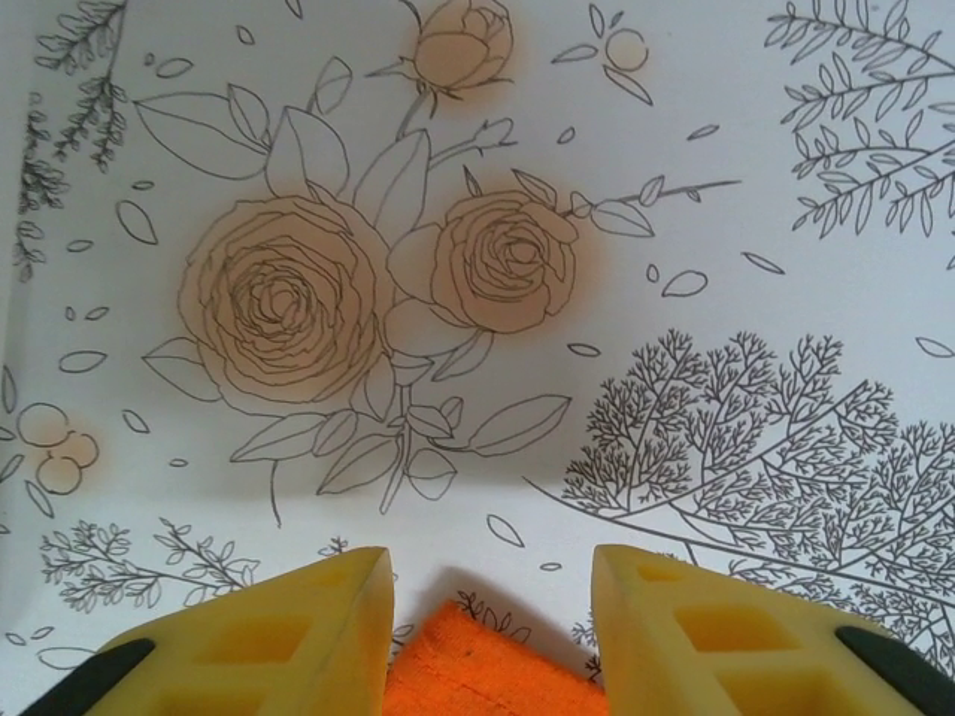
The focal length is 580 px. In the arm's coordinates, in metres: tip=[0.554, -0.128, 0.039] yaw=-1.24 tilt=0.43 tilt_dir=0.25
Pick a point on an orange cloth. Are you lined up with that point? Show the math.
Orange cloth: pixel (458, 670)
Spot straight below the gripper: (489, 537)
Gap right in the picture ≈ -0.007 m
Gap up in the picture ≈ -0.025 m
Picture right, in the arm's axes = (cos(yaw), sin(yaw)) = (cos(-1.24), sin(-1.24)) = (0.325, -0.946)
Picture up, in the arm's axes = (-sin(yaw), cos(yaw)) = (0.946, 0.325)
Move = gap right × picture right + gap up × picture up = -0.007 × (0.325, -0.946) + (-0.025) × (0.946, 0.325) = (-0.026, -0.002) m
Target = tip + move = (0.554, -0.128) + (-0.026, -0.002) = (0.528, -0.130) m
Distance to move = √((-0.026)² + (-0.002)²) = 0.026 m
Lined up (within 0.02 m)? 0.026 ≥ 0.02, so no
